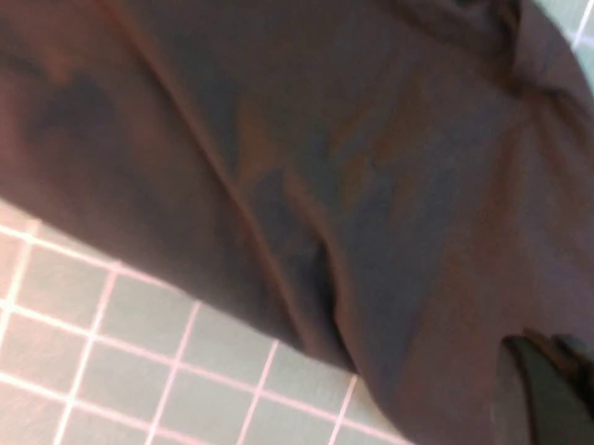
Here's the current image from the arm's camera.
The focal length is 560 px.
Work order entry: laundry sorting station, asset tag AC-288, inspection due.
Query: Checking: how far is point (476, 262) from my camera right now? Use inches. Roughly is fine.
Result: 11
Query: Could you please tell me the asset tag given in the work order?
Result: AC-288
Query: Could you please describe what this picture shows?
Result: A blurry close-up shows a dark brownish, folded piece of fabric lying on a grey-green surface marked with a grid of pale pinkish lines, with a dark object at the lower right edge.
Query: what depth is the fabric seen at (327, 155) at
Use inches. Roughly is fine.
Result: 11
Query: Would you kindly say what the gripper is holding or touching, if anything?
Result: The gripper doesn't appear to be holding anything, though it's too blurry to tell whether the dark part at the lower right is touching the material beneath it.
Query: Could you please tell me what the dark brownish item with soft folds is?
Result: It is a piece of fabric, possibly a garment.
